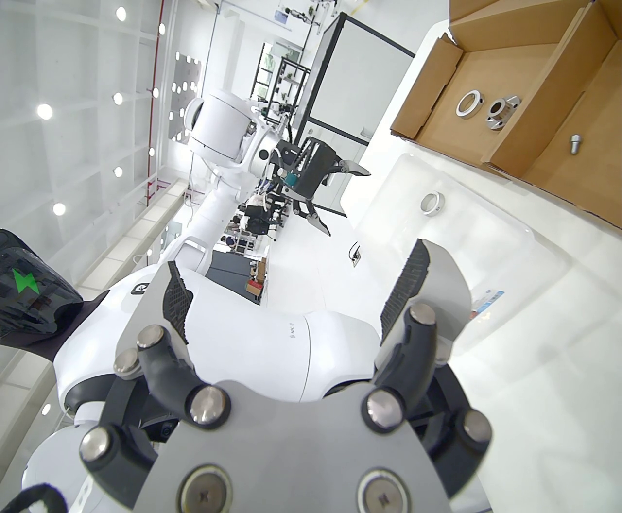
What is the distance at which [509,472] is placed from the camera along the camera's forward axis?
8.85 inches

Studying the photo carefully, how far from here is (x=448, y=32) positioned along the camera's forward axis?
0.522 meters

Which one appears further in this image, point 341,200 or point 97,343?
point 341,200

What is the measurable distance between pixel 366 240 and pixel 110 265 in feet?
22.778

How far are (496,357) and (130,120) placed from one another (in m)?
7.425

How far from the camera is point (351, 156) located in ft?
3.642

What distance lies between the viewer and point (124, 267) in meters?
5.799

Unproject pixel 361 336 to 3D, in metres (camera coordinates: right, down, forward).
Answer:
(0.146, 0.203, 0.528)

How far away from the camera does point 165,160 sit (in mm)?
6803

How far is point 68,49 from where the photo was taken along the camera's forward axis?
142.15 inches

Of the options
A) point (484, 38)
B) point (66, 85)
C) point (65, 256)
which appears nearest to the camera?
point (484, 38)

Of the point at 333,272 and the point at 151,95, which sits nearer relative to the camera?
the point at 333,272

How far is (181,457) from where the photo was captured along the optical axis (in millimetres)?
49

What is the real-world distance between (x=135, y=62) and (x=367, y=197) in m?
7.054

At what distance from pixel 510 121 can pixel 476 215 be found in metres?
0.141

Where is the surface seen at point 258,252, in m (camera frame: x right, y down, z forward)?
(-0.959, 0.120, 5.704)

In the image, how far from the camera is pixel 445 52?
0.466 metres

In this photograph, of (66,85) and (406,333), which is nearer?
(406,333)

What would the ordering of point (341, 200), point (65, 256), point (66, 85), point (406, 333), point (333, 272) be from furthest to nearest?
point (65, 256) > point (66, 85) > point (333, 272) > point (341, 200) > point (406, 333)

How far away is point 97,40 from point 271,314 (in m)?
6.473

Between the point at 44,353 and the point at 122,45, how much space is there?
6.846 m

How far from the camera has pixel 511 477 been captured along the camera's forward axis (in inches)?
8.72

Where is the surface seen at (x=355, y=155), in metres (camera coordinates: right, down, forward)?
(0.278, -0.443, 1.108)
